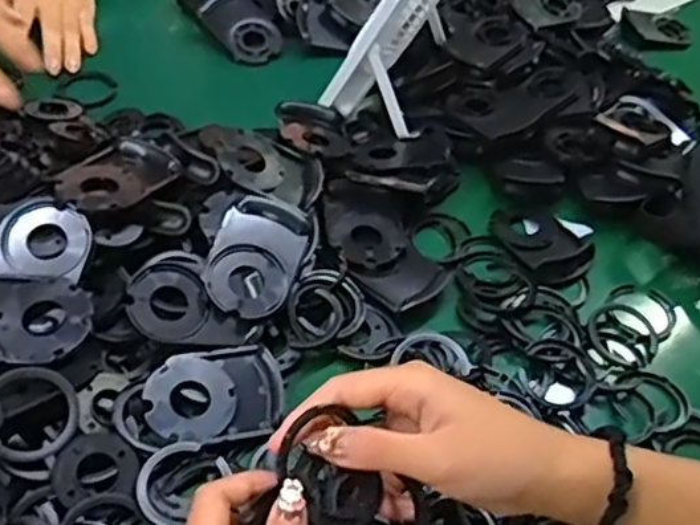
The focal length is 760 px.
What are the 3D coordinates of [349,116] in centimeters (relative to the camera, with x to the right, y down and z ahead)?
(0.0, -12.7, 65.9)

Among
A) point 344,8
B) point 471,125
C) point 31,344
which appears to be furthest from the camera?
point 344,8

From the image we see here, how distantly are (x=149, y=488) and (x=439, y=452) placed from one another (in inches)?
6.69

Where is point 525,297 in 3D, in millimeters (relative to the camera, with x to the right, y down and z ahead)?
(124, 25, 532)

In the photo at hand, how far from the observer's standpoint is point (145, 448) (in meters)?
0.43

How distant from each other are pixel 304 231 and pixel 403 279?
7.9 cm

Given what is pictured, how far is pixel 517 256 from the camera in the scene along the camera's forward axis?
56.8 centimetres

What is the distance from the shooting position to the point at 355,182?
0.58 metres

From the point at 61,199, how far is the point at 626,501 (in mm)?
370

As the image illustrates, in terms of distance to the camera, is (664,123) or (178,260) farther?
(664,123)

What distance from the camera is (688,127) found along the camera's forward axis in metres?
0.69

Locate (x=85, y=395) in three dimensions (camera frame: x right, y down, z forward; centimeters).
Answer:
(-15.2, 7.7, 44.4)

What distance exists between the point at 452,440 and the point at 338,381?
0.203ft

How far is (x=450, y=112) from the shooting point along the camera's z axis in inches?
25.86

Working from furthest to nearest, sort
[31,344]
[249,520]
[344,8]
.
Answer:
1. [344,8]
2. [31,344]
3. [249,520]

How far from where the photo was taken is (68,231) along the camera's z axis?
484 mm

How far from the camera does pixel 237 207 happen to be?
51.8 centimetres

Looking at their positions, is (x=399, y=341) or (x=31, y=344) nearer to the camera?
(x=31, y=344)

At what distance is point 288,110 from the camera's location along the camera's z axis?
635mm

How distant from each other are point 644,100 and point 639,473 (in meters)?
0.42

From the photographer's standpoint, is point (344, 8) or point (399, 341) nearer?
point (399, 341)

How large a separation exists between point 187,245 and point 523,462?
0.27 m

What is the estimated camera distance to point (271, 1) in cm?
75.7
